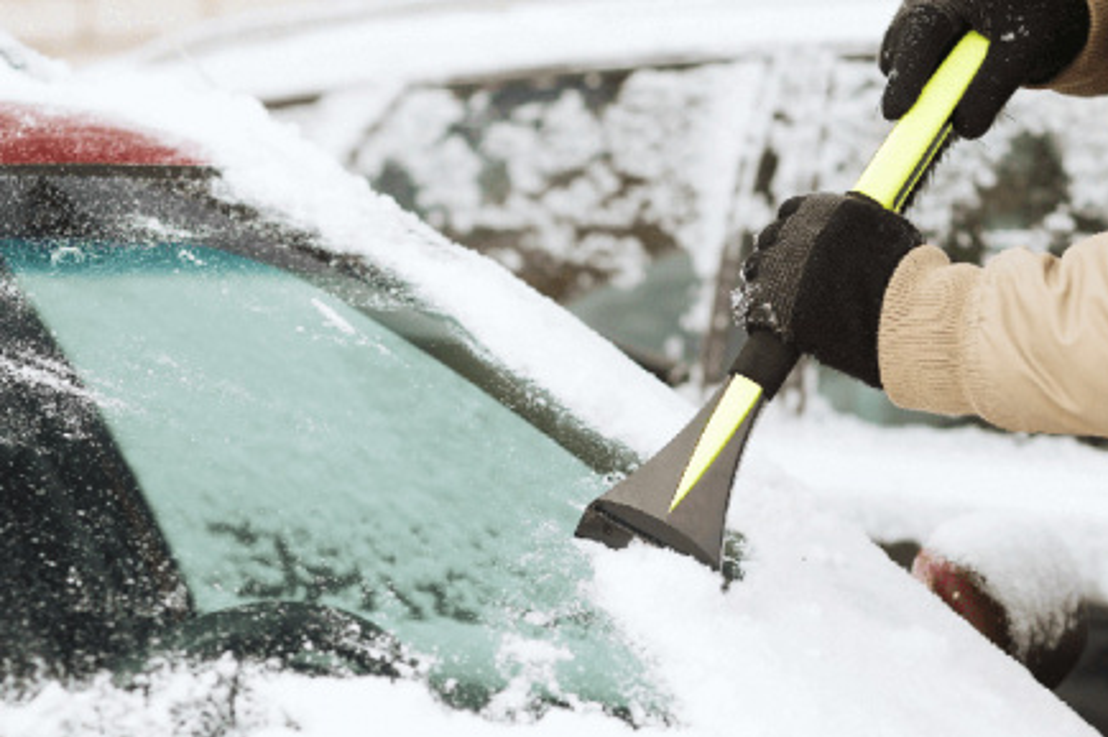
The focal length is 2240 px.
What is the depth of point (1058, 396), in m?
1.308
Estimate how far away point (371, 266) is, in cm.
154.3
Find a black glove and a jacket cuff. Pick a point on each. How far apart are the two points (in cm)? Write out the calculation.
Black glove: pixel (825, 279), depth ≈ 137.4 cm
Jacket cuff: pixel (928, 332), depth ≈ 134.5 cm
Gap across the image ≈ 6.8 cm
Depth gap = 137.4 - 134.5 = 2.9 cm
Distance = √(gap across the image² + depth gap²) = √(6.8² + 2.9²) = 7.4 cm
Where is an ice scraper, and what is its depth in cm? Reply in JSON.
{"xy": [762, 365], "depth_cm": 141.2}
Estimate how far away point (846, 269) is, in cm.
137.1
